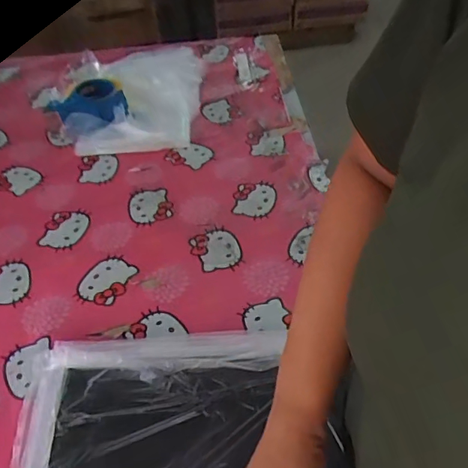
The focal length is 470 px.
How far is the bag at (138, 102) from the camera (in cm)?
97.3
